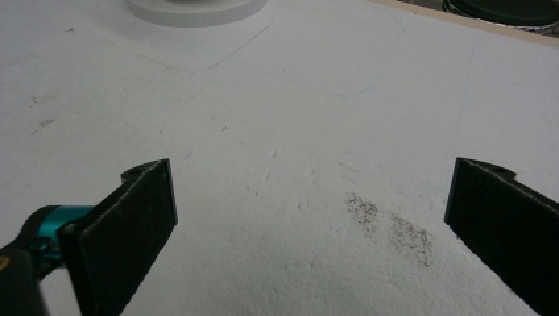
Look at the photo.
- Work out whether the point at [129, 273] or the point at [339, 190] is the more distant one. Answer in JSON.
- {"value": "point at [339, 190]"}
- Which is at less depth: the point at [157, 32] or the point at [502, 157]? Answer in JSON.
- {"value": "point at [502, 157]"}
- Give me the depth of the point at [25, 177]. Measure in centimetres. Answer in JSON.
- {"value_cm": 17.3}
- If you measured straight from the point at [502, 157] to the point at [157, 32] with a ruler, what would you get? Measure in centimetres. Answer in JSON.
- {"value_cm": 32.2}
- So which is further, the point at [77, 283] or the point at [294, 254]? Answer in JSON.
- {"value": "point at [294, 254]"}
